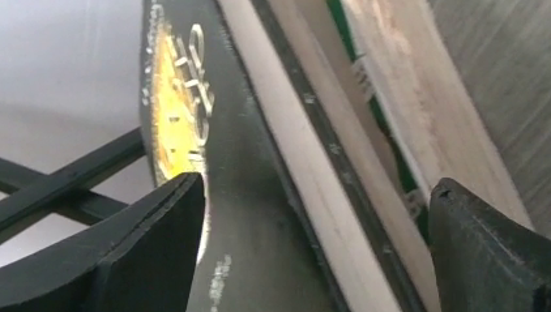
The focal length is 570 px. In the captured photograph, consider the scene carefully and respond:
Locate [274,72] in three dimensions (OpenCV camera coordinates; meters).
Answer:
(0.000, -0.023, 0.152)

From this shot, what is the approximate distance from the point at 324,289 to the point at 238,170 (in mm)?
54

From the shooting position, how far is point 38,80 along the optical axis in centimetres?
50.2

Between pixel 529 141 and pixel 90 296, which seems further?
pixel 529 141

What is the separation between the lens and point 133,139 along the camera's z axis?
0.474m

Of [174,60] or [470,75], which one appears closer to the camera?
[470,75]

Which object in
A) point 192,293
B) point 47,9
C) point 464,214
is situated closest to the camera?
point 464,214

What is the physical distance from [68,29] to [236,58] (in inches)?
13.96

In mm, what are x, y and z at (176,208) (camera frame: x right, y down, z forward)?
(-21, 11, 127)

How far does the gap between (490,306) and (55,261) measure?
71 millimetres

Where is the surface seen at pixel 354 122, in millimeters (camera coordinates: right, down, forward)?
(27, -12, 191)

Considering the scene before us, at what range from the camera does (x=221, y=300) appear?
187 mm

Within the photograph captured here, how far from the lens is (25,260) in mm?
96

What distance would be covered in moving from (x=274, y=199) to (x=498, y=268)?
5.9cm

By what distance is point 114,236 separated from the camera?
0.103 meters

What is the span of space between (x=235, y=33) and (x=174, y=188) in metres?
0.053

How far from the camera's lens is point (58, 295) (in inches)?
2.96

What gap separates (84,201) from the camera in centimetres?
40.3

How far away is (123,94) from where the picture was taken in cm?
54.1

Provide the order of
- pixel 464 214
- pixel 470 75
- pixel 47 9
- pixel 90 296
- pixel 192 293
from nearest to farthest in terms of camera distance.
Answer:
pixel 90 296
pixel 464 214
pixel 470 75
pixel 192 293
pixel 47 9

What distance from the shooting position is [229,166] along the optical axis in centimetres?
16.8

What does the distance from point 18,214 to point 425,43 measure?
0.274 meters

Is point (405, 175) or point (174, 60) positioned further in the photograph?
point (174, 60)
